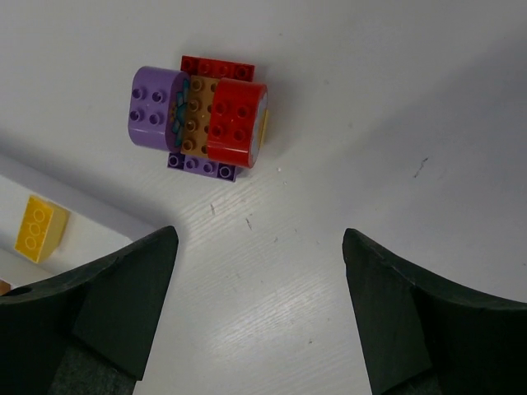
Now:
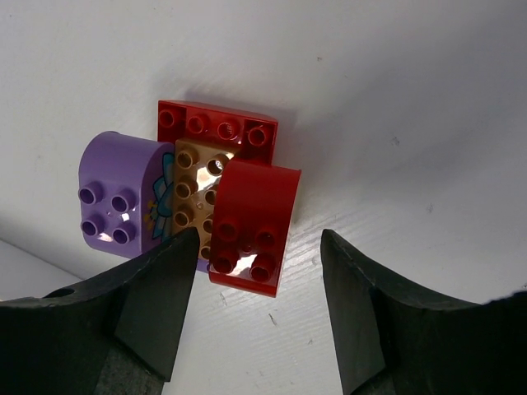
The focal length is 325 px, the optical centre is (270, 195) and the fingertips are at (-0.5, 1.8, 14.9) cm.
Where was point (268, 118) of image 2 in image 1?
[248, 64]
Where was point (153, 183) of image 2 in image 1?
[176, 92]
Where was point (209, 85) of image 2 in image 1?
[214, 50]
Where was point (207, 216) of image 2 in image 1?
[207, 122]
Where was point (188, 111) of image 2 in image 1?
[200, 61]
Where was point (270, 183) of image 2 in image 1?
[246, 87]
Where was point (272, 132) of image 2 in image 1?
[251, 71]
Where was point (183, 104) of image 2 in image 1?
[197, 57]
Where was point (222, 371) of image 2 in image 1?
[208, 278]
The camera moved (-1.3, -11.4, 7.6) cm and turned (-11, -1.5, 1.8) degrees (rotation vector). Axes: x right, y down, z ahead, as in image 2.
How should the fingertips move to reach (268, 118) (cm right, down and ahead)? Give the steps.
In image 1: (248, 64)
Lens distortion: small
With the camera's turn undone = (248, 64) rotated by (11, 1.5, -1.8) degrees = (249, -15)
Disparity in y = -15 - 118 = -133 px
Pixels from centre = -15 - 195 = -210 px
Depth = (focal length * move down - pixels from centre * move ahead) / disparity = (325 * (-11.4) - (-210) * 7.6) / (-133) = (-3705 - (-1596)) / (-133) = -2109 / (-133) = 15.9 cm
Right of the camera = (x - centre x) * depth / focal length = (268 - 270) * 15.9 / 325 = -0.1 cm
Down from the camera = (y - centre y) * depth / focal length = (118 - 195) * 15.9 / 325 = -3.8 cm
From the fingertips = (right, down, depth) - fingertips = (-0.1, -3.8, 15.9) - (-0.5, 1.8, 14.9) = (0.4, -5.6, 1.0) cm
Between the fingers? no
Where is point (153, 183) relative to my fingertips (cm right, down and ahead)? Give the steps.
In image 1: (176, 92)
Lens distortion: small
With the camera's turn undone = (176, 92) rotated by (11, 1.5, -1.8) degrees = (173, 22)
Disparity in y = 22 - 183 = -161 px
Pixels from centre = 22 - 195 = -173 px
Depth = (focal length * move down - pixels from centre * move ahead) / disparity = (325 * (-11.4) - (-173) * 7.6) / (-161) = (-3705 - (-1314.8)) / (-161) = -2390.2 / (-161) = 14.8 cm
Right of the camera = (x - centre x) * depth / focal length = (153 - 270) * 14.8 / 325 = -5.3 cm
Down from the camera = (y - centre y) * depth / focal length = (183 - 195) * 14.8 / 325 = -0.5 cm
From the fingertips = (right, down, depth) - fingertips = (-5.3, -0.5, 14.8) - (-0.5, 1.8, 14.9) = (-4.8, -2.3, -0.1) cm
Between the fingers? no
